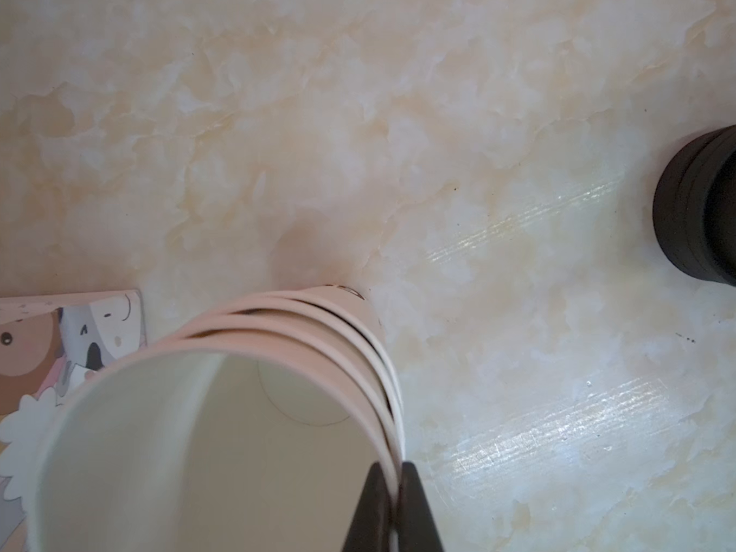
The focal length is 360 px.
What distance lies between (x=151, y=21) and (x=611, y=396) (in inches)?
14.69

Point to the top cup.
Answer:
[217,460]

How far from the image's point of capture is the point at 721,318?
0.227m

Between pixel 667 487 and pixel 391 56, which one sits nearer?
pixel 391 56

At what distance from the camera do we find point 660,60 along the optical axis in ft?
0.694

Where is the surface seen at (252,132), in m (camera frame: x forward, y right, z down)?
(0.235, -0.072, -0.085)

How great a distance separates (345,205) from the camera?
236mm

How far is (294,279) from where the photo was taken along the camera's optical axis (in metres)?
0.245

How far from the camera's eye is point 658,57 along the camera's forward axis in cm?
21.1

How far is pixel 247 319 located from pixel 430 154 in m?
0.170

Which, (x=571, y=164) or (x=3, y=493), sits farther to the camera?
(x=571, y=164)

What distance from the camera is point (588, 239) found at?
228mm

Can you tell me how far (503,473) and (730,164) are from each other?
219 millimetres

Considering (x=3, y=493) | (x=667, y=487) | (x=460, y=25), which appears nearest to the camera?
(x=3, y=493)

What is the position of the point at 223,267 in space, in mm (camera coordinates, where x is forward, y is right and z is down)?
(247, -94, -6)

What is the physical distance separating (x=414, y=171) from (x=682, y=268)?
0.603 feet

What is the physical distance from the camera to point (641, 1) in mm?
208

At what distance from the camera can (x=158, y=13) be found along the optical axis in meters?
0.230
